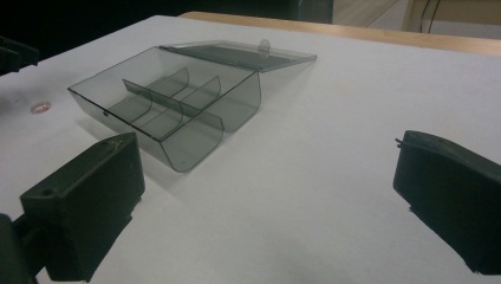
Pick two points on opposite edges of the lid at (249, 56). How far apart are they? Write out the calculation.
Real size: about 16.6 cm
Endpoints: (190, 56), (316, 56)
Size in pixels = 316 - 190 = 126 px
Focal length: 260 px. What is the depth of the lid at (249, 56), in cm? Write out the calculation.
Depth = focal length * real size / size in pixels = 260 * 16.6 / 126 = 34.3 cm
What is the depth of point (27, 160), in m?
0.27
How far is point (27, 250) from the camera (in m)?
0.05
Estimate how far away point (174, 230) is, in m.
0.18
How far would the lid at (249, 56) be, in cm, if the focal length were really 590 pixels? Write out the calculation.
Depth = focal length * real size / size in pixels = 590 * 16.6 / 126 = 77.7 cm
